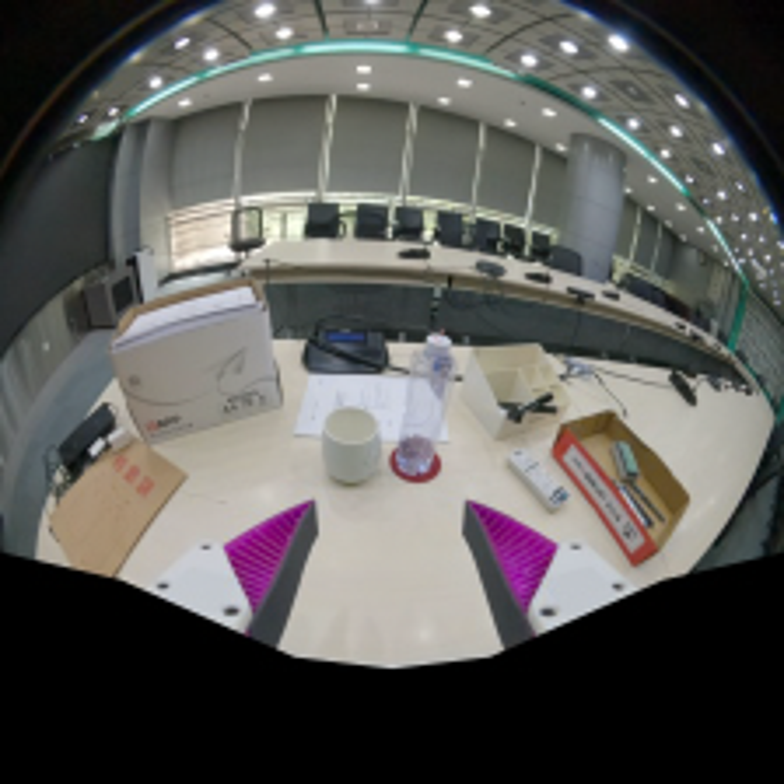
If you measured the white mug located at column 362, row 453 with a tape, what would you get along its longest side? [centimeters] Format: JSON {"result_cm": 11.4}
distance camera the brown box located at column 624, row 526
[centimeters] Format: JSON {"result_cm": 37.6}
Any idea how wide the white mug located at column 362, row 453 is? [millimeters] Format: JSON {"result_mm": 80}
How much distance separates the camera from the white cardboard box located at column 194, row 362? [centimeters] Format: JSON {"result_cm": 43.4}
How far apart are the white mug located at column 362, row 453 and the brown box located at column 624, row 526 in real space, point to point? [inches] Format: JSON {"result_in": 18.9}
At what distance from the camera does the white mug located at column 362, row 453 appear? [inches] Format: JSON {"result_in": 16.8}
